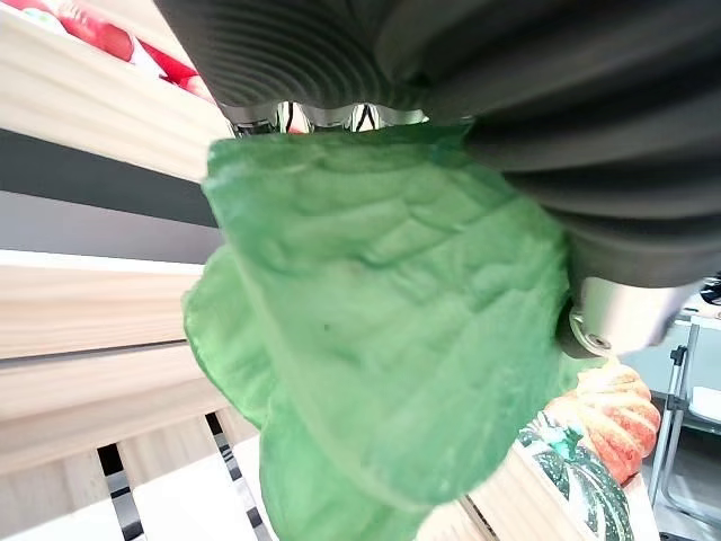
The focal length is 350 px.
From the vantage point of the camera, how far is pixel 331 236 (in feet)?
0.283

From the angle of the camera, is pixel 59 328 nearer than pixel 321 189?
No

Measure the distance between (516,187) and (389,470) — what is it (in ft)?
0.284

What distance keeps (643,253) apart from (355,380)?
0.070 metres

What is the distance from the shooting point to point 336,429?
102mm

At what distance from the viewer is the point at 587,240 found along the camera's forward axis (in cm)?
7.5

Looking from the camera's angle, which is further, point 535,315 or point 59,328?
point 59,328

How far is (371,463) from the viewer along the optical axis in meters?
0.105

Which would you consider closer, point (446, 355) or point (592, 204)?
point (592, 204)

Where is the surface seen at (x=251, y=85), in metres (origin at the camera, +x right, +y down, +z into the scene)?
(-0.027, -0.048, 0.082)

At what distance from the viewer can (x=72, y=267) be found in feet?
0.594

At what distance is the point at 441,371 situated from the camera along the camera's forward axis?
97 mm

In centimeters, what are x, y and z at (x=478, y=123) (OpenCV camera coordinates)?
(2.0, -3.1, 6.5)

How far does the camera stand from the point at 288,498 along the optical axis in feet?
0.349

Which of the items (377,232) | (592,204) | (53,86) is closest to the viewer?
(592,204)

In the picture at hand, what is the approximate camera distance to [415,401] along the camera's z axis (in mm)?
101

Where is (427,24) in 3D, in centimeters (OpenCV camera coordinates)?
(0.9, -4.1, 5.4)

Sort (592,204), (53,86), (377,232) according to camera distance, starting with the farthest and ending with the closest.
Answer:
(53,86), (377,232), (592,204)

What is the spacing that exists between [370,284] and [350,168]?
30 mm

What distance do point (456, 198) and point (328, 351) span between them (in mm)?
52

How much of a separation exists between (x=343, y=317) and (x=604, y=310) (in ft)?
0.208

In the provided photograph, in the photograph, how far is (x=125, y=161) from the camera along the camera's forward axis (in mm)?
217
